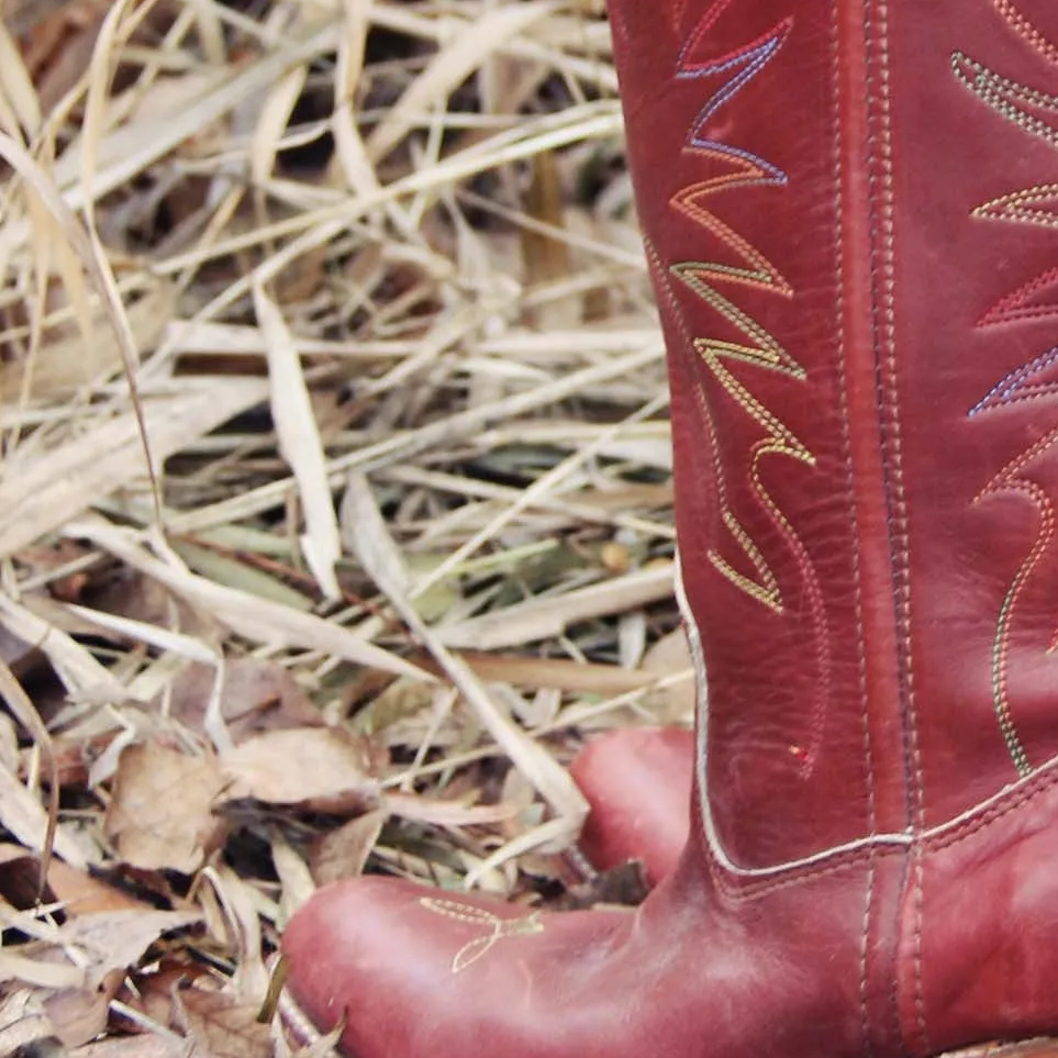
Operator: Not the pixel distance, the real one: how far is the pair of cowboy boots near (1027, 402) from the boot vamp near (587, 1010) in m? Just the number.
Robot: 0.190
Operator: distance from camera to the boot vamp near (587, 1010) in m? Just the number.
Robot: 0.951
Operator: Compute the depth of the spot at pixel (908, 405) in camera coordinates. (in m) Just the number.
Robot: 0.897
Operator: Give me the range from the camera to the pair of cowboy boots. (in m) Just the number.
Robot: 0.893
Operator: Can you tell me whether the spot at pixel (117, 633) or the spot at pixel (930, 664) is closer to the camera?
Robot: spot at pixel (930, 664)
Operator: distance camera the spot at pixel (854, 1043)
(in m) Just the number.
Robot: 0.919
